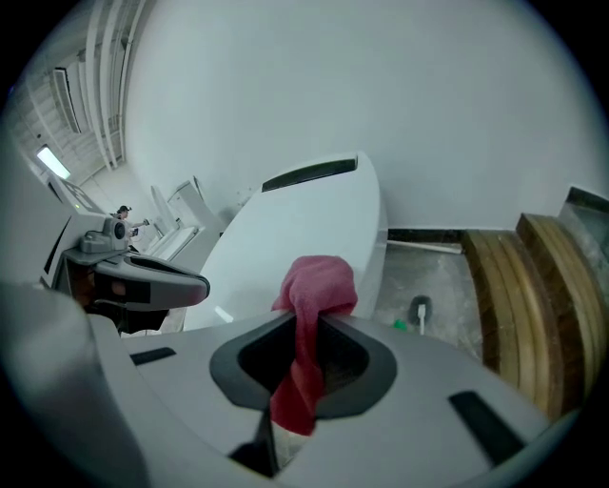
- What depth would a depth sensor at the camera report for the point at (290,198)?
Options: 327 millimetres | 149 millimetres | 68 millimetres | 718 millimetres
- 327 millimetres
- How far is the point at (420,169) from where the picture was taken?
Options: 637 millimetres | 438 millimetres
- 438 millimetres
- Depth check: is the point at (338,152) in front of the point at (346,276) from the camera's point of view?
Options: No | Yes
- No
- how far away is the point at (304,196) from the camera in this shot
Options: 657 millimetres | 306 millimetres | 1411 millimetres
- 306 millimetres
